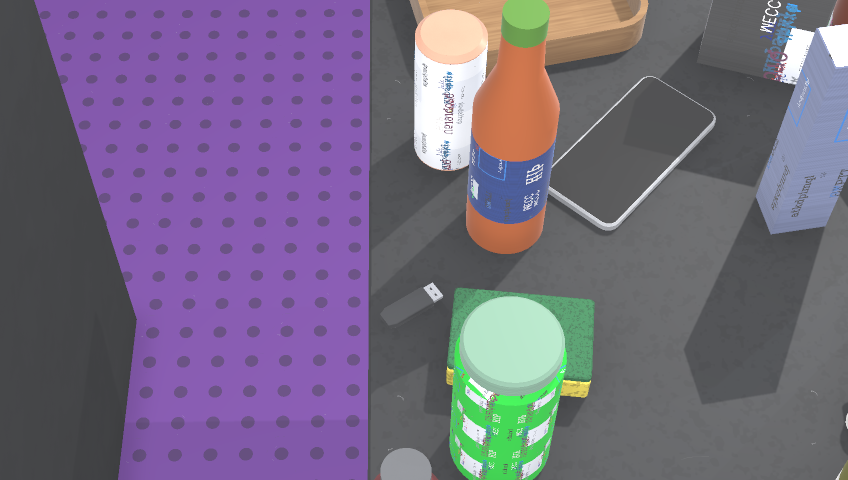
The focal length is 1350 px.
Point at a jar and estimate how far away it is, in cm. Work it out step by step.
Pixel: (506, 389)
Endpoints: (453, 385), (560, 392)
Size in the image = sqrt((560 - 453)^2 + (392 - 385)^2) = 107 px
Real size ≈ 6.6 cm
Distance = focal length * real size / size in the image = 1350 * 6.6 / 107 = 83.3 cm
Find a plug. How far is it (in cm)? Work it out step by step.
Pixel: (410, 306)
Endpoints: (383, 321), (438, 290)
Size in the image = sqrt((438 - 383)^2 + (321 - 290)^2) = 63 px
Real size ≈ 4.8 cm
Distance = focal length * real size / size in the image = 1350 * 4.8 / 63 = 102.9 cm
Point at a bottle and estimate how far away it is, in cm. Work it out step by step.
Pixel: (513, 136)
Endpoints: (472, 123), (556, 129)
Size in the image = sqrt((556 - 472)^2 + (129 - 123)^2) = 84 px
Real size ≈ 5.7 cm
Distance = focal length * real size / size in the image = 1350 * 5.7 / 84 = 91.6 cm
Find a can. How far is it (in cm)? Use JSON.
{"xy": [447, 86], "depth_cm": 98.3}
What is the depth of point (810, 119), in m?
0.933
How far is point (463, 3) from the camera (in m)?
1.170
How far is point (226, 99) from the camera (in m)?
2.147
